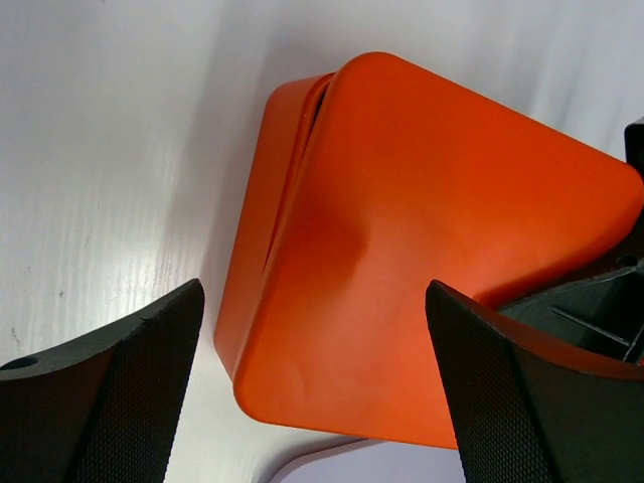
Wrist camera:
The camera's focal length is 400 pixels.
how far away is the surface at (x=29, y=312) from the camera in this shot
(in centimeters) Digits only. 19.6
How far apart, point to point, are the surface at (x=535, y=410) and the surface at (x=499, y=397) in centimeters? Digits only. 1.5
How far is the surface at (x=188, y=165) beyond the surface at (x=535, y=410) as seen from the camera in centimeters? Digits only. 13.9
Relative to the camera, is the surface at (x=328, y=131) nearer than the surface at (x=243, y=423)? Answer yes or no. yes
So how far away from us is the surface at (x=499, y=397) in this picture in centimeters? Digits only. 9.0
